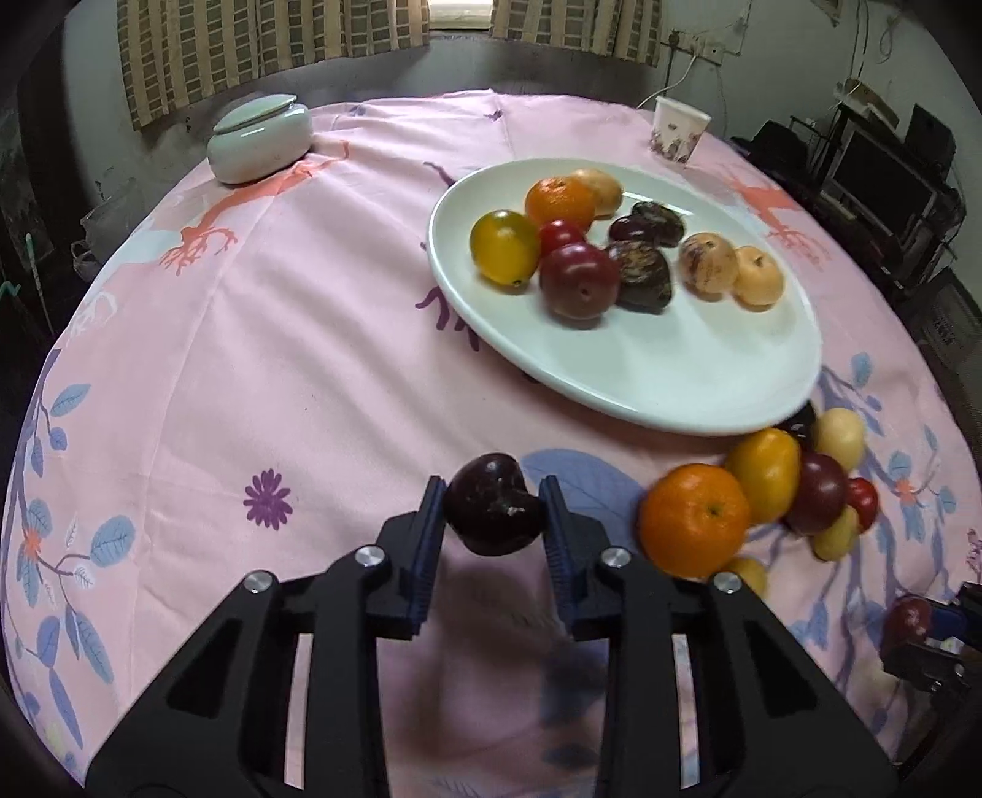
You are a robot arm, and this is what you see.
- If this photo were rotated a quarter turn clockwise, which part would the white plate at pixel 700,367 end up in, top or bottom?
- Bottom.
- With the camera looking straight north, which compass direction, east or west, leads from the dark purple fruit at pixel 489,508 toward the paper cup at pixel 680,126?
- East.
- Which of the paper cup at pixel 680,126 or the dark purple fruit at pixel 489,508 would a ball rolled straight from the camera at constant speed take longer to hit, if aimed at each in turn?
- The paper cup.
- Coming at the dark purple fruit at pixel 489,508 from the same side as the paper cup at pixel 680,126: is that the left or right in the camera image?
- Right.
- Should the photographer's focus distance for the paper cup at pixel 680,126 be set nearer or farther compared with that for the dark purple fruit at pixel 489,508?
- Farther.
